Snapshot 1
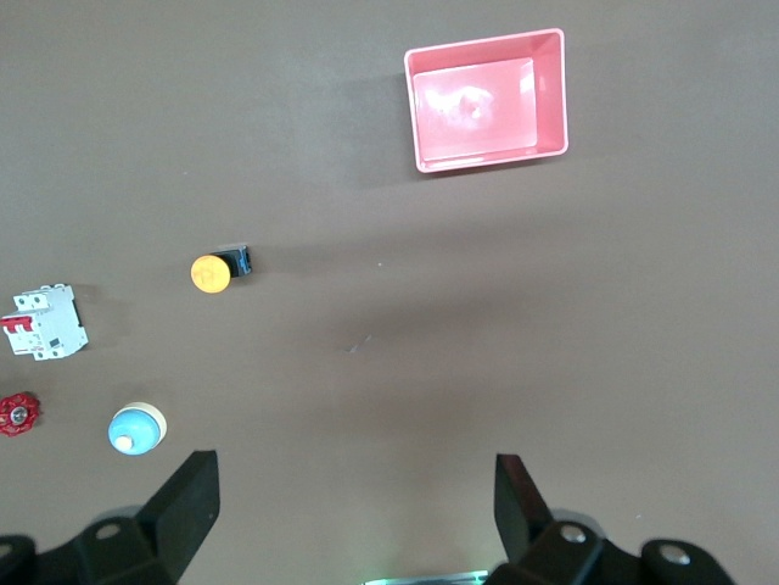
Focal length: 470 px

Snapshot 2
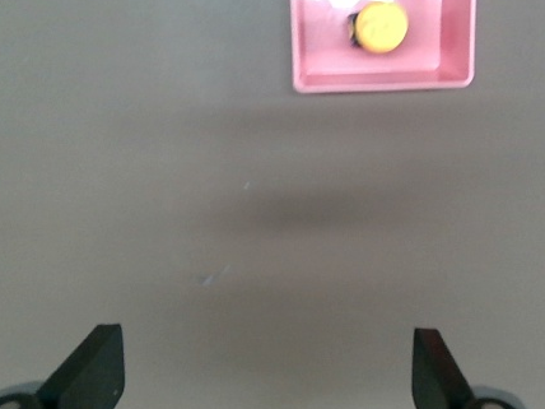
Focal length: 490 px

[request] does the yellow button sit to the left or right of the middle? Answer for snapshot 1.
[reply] Left
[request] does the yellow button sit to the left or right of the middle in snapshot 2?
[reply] Right
